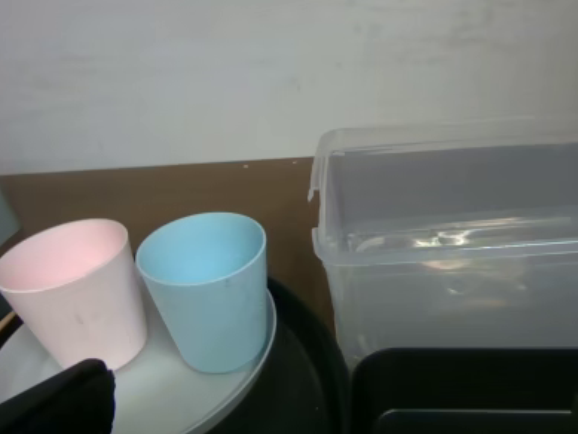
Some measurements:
### Is it the case that pixel [156, 164] is closer to the camera than pixel [364, 55]? (Y/N)
N.

### Estimate the distance that separates pixel [364, 55] and pixel [355, 409]. No need to be exact.
42 centimeters.

### Work out how far pixel [355, 409] is from the camera's viewpoint. No need to be exact.
26 centimeters.

### Could you check if pixel [277, 52] is closer to the camera than 90 centimeters? (Y/N)
Y.

### Tell me the distance from the viewpoint to pixel [158, 367]. No need to be exact.
34 centimeters.

